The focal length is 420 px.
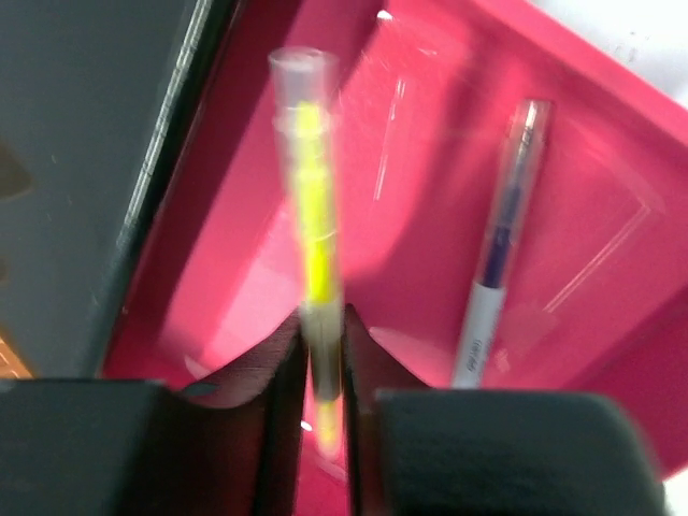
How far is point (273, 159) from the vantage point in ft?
0.454

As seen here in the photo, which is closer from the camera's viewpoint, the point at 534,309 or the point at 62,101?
the point at 62,101

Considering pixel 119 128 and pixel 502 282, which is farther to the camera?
pixel 502 282

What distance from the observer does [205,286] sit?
16.2 cm

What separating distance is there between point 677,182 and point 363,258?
8.9 cm

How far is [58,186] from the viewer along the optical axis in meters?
0.109

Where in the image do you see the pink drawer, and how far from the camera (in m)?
(430, 129), 0.122 m

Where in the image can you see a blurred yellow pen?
(312, 194)

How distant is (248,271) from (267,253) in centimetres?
1.1

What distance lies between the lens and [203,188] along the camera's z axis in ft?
0.457

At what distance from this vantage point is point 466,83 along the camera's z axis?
116 millimetres

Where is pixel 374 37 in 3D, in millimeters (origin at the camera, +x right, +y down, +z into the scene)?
(9, -62, 115)

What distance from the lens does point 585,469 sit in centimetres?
2.9

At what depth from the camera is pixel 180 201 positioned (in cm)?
13.6

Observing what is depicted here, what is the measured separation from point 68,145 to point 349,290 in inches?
3.62

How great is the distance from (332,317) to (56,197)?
0.265 feet

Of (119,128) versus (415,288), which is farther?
(415,288)

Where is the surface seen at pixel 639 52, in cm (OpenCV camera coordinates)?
(13.2, -9.3, 18.6)

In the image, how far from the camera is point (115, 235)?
0.348 feet

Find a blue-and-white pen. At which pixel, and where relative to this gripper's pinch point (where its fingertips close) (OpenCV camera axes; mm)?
[500, 258], offset (54, -18, -23)
